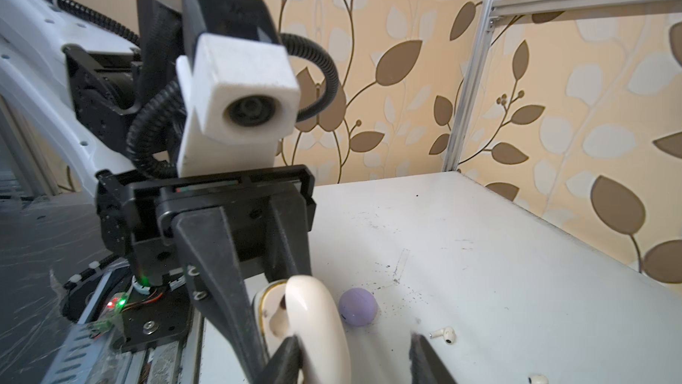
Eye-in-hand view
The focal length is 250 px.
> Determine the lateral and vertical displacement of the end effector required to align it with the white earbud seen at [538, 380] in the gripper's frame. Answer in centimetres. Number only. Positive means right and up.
(20.3, -19.5)
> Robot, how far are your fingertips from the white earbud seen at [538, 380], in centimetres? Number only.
29.9
